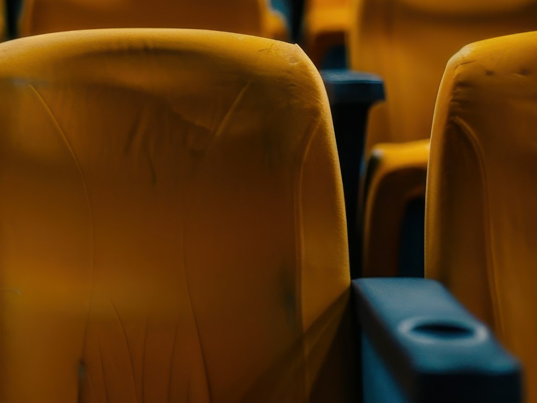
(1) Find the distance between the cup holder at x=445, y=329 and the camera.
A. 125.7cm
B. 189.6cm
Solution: B
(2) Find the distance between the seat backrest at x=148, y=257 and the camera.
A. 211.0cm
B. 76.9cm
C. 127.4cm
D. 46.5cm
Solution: A
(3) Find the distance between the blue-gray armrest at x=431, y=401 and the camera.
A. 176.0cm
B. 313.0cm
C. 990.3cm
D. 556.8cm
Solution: A
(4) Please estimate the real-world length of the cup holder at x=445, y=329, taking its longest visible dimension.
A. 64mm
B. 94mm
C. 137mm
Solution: B
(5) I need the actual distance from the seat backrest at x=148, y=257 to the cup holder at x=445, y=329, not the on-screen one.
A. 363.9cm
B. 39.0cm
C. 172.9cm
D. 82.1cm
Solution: B
